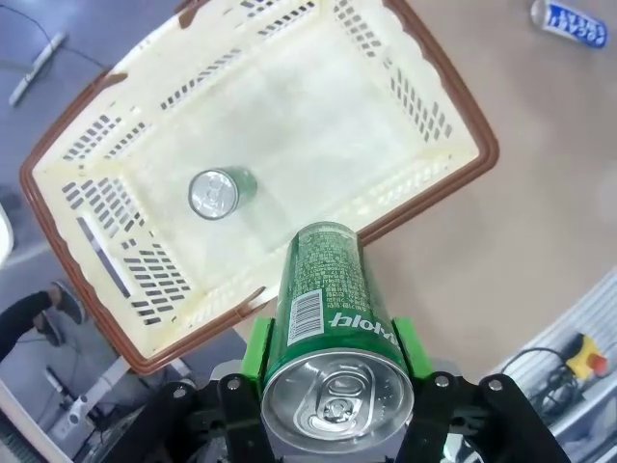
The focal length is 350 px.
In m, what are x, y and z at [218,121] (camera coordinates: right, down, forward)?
(-0.120, -0.157, 0.443)

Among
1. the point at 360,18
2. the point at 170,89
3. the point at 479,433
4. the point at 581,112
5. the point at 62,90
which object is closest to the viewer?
the point at 479,433

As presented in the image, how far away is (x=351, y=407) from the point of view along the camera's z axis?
10.8 centimetres

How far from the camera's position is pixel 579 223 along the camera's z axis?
0.441 metres

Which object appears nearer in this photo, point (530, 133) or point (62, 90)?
point (530, 133)

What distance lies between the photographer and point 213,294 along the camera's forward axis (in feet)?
1.522

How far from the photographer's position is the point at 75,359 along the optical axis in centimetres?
153.9

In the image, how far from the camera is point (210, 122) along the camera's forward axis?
1.456 feet

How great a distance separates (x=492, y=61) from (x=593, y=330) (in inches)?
26.84

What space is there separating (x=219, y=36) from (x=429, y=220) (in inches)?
13.65

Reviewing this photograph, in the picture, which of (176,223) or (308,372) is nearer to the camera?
(308,372)

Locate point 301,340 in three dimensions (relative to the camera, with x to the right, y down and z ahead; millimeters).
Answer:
(-2, 32, 108)

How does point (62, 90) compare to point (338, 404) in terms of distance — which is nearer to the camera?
point (338, 404)

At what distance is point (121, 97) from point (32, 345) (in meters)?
2.066

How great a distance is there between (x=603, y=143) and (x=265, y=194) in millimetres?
551

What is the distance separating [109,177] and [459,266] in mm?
502

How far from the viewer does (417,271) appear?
47.2 centimetres

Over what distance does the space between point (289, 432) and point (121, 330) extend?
258 millimetres

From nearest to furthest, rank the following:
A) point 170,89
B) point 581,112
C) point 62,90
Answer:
point 170,89
point 581,112
point 62,90

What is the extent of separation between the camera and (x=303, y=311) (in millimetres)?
124

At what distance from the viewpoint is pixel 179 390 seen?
9.6 cm

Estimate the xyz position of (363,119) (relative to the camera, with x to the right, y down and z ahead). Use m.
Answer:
(0.073, -0.154, 0.433)

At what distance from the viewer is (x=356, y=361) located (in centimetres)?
10.3
